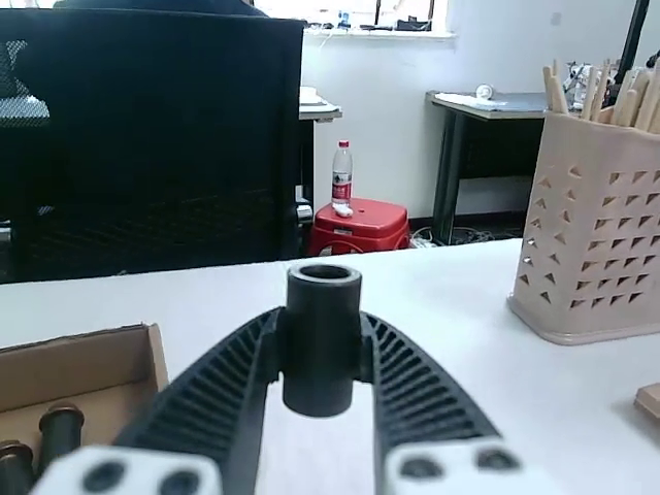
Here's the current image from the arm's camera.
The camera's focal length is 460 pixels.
Q1. From the camera, how far is the spot at pixel [161, 453]? Report lengths in inches. A rough figure will do.
A1. 3 inches

Q2. Figure out whether the beige perforated holder at pixel [598, 249] or the upright black sleeve at pixel [322, 365] is nearer the camera.
A2. The upright black sleeve

Q3. Figure out whether the spot at pixel [45, 458] or the spot at pixel [487, 375] is nearer the camera.
A3. The spot at pixel [45, 458]

